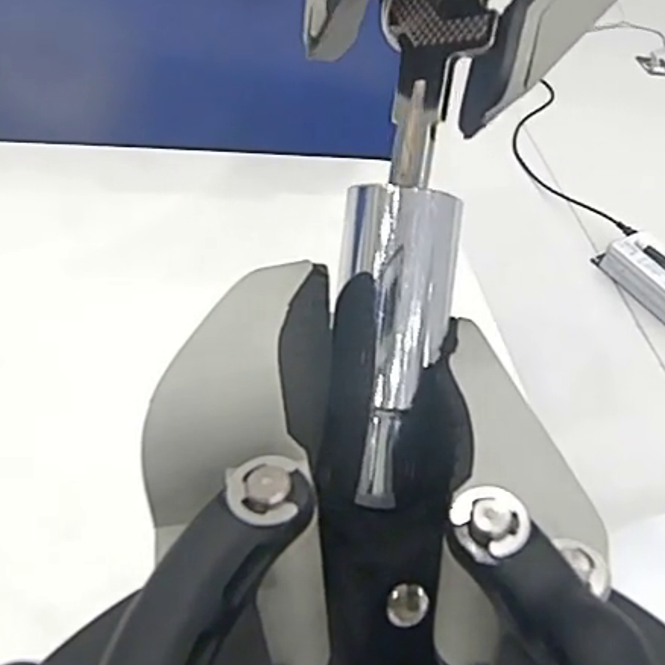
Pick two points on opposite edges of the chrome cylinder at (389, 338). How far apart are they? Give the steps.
True size ≈ 4.9 cm
Endpoints: (371, 507), (406, 187)
Size in the image = √((406 − 371)² + (507 − 187)²) = 322 px
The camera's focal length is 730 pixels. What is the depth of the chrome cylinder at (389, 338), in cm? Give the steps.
Distance from the camera = focal length × true size / size in the image = 730 × 4.9 / 322 = 11.1 cm
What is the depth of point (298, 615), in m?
0.092
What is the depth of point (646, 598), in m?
0.686
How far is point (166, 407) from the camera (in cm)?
9.3
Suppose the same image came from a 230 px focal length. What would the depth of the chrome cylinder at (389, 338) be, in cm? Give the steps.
Distance from the camera = focal length × true size / size in the image = 230 × 4.9 / 322 = 3.5 cm
